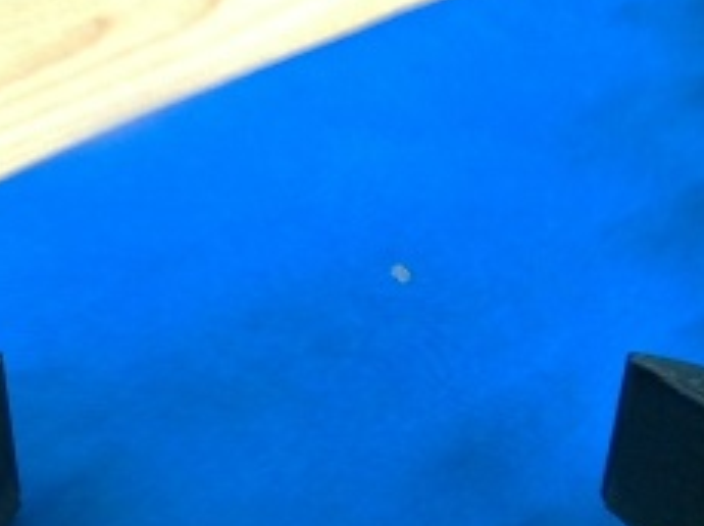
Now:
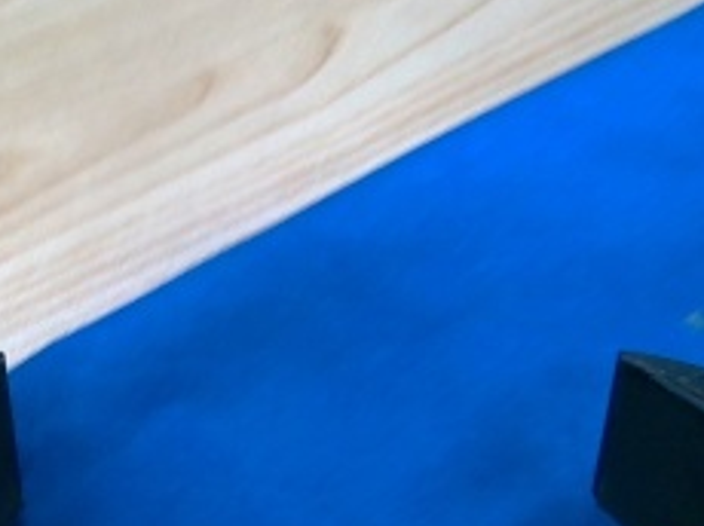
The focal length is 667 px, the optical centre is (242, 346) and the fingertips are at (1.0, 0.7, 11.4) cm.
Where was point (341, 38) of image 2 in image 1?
out of view
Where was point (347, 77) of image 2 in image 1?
[229, 23]
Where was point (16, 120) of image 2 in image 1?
out of view
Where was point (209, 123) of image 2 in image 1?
[100, 60]
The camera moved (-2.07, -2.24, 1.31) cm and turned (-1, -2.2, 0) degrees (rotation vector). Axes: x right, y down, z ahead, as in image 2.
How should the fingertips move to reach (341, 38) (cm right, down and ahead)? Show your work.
In image 1: out of view, so can't triangulate
Depth ~ 15.8 cm
Right of the camera = (x - centre x) * depth / focal length = (341 - 242) * 15.8 / 667 = 2.3 cm
Down from the camera = (y - centre y) * depth / focal length = (38 - 346) * 15.8 / 667 = -7.3 cm
From the fingertips = (right, down, depth) - fingertips = (2.3, -7.3, 15.8) - (1.0, 0.7, 11.4) = (1.3, -8.0, 4.4) cm
Between the fingers? no
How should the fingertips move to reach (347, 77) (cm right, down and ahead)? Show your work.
In image 1: (229, 23)
Lens distortion: small
With the camera's turn undone = (229, 23) rotated by (1, 2.2, 0) degrees = (255, 9)
Disparity in x = 255 - 347 = -92 px
Pixels from centre = 255 - 242 = 13 px
Depth = (focal length * move right - pixels from centre * move ahead) / disparity = (667 * (-2.07) - 13 * 1.31) / (-92) = (-1380.69 - 17.03) / (-92) = -1397.72 / (-92) = 15.2 cm
Right of the camera = (x - centre x) * depth / focal length = (347 - 242) * 15.2 / 667 = 2.4 cm
Down from the camera = (y - centre y) * depth / focal length = (77 - 346) * 15.2 / 667 = -6.1 cm
From the fingertips = (right, down, depth) - fingertips = (2.4, -6.1, 15.2) - (1.0, 0.7, 11.4) = (1.4, -6.8, 3.8) cm
Between the fingers? no
